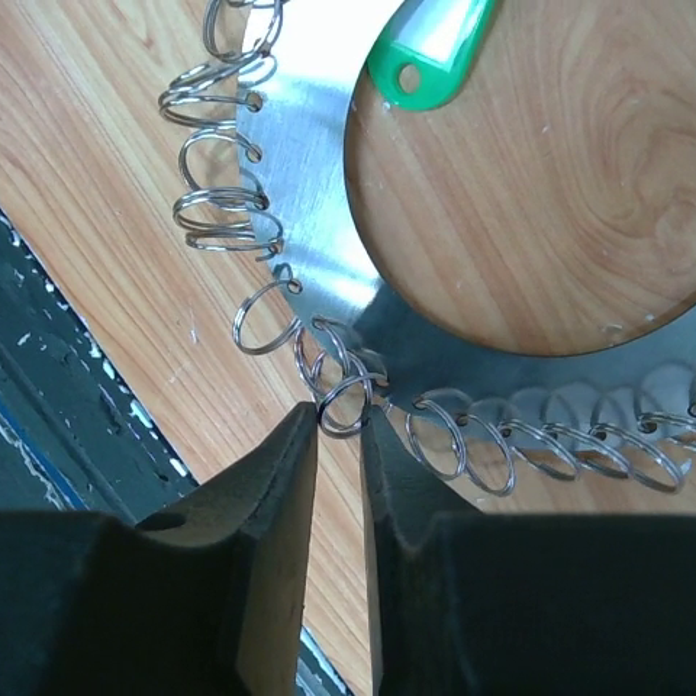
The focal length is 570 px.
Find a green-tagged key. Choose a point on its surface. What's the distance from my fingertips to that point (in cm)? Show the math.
Where the fingertips would meet: at (338, 418), depth ≈ 14.9 cm
Green-tagged key: at (429, 39), depth ≈ 11.4 cm
Forward = object depth - fingertip depth = 11.4 - 14.9 = -3.5 cm
Right of the fingertips ≈ 2.0 cm
Down from the fingertips ≈ -8.2 cm
Straight-line distance = √(forward² + right² + down²) = √((-3.5)² + 2.0² + (-8.2)²) = 9.1 cm
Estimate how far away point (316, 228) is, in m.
0.140
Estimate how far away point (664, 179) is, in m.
0.114
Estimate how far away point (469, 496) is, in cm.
16.1
